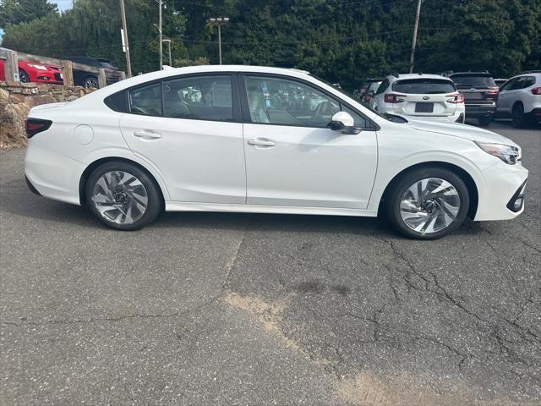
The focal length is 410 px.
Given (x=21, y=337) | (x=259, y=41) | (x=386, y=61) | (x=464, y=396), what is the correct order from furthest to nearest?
(x=259, y=41) → (x=386, y=61) → (x=21, y=337) → (x=464, y=396)

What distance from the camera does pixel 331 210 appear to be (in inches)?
154

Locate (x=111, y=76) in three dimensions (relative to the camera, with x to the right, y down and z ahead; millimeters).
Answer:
(-6235, -4945, 16141)

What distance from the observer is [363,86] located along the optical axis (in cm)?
2050

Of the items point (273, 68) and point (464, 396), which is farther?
point (273, 68)

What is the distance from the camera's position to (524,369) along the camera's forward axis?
2.23 m

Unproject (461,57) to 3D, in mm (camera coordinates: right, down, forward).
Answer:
(12550, -9600, 27156)

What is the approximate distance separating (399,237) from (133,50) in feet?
185

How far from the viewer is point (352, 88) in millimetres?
39875

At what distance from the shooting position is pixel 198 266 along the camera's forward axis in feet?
11.1

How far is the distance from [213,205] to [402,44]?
4204 cm

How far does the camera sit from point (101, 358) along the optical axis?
7.54 feet

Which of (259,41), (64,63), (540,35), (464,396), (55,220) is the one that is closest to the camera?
(464,396)

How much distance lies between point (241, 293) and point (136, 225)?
1.58 metres

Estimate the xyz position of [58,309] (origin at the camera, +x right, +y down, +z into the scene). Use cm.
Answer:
(-142, 71, 276)

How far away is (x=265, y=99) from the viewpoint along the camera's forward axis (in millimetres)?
3885

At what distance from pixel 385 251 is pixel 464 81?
1131cm

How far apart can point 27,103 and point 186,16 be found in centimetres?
5384

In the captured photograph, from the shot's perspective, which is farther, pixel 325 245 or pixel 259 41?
pixel 259 41

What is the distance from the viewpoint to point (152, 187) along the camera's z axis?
3957mm

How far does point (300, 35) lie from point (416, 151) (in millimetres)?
47272

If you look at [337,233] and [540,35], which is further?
[540,35]

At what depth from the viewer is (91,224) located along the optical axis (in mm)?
4250
